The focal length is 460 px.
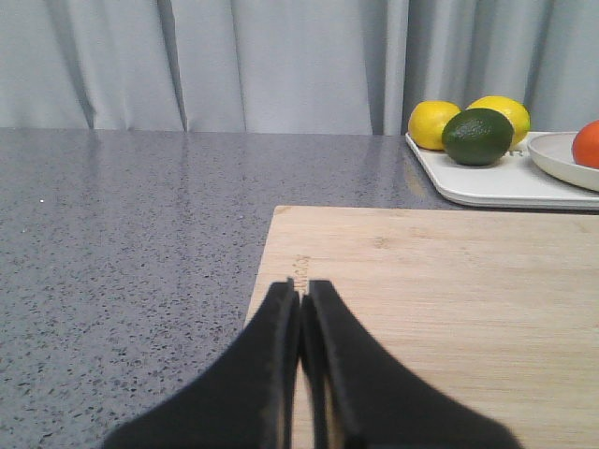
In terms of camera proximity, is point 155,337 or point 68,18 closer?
point 155,337

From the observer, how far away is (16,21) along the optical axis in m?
0.63

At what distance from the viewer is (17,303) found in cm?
27.6

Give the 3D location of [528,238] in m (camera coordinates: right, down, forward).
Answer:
(0.163, 0.025, 0.331)

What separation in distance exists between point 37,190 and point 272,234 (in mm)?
275

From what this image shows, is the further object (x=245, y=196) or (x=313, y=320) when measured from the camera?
(x=245, y=196)

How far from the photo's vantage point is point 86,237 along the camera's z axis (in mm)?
361

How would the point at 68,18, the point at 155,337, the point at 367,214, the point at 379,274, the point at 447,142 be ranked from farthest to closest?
1. the point at 68,18
2. the point at 447,142
3. the point at 367,214
4. the point at 379,274
5. the point at 155,337

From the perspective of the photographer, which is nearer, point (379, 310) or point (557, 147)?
point (379, 310)

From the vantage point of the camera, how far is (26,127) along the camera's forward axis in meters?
0.70

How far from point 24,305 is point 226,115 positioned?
17.80 inches

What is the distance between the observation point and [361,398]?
67 mm

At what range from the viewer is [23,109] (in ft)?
2.25

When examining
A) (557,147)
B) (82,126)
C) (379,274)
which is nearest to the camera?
(379,274)

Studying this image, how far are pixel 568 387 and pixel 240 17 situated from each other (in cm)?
57.7

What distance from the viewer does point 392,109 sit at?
0.68m

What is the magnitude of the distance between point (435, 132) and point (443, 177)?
9.3 centimetres

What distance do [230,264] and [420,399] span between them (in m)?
0.26

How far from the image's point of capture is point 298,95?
0.67 m

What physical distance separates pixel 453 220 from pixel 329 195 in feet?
0.44

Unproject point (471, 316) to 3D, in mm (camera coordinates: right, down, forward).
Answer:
(91, 60, 247)

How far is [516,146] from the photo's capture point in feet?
2.04

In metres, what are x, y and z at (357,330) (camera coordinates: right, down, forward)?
(0.011, 0.025, 0.092)
